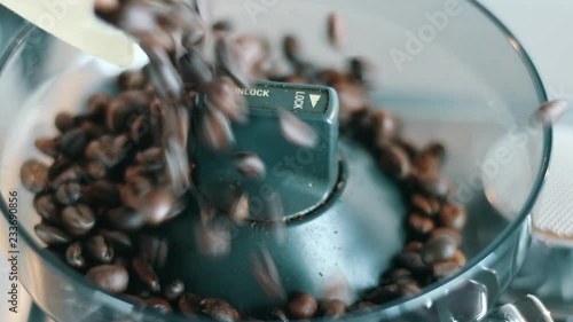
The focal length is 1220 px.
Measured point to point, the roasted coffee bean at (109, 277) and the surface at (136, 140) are 2 inches apart.
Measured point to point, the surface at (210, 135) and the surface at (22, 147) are 3 inches apart.
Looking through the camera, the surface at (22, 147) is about 15 inches away.
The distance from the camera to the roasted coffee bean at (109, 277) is 13 inches.
